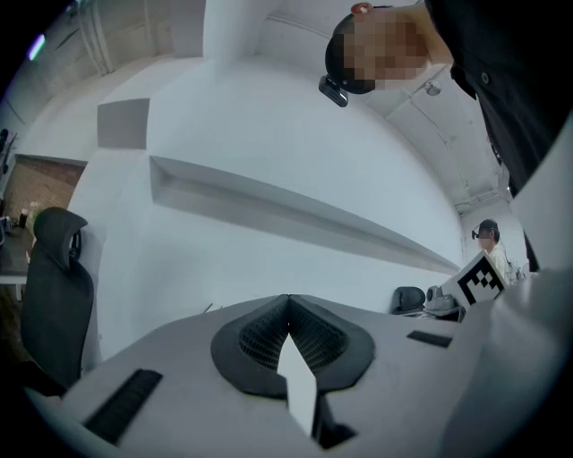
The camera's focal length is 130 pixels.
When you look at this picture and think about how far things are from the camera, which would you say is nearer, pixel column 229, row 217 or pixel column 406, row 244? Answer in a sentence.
Pixel column 229, row 217 is nearer.
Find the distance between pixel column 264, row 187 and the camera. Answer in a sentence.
That's 0.510 meters.
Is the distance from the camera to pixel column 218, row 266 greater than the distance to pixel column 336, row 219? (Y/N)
N
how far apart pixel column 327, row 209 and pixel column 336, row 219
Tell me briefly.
Best guess: 0.113 meters.
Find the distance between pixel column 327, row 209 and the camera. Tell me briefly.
0.596 meters from the camera.
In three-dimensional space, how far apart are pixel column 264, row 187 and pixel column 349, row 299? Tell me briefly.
0.715 meters or so.
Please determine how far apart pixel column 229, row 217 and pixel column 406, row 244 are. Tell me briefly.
roughly 1.185 meters
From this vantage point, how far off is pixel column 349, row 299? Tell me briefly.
Roughly 0.654 meters.
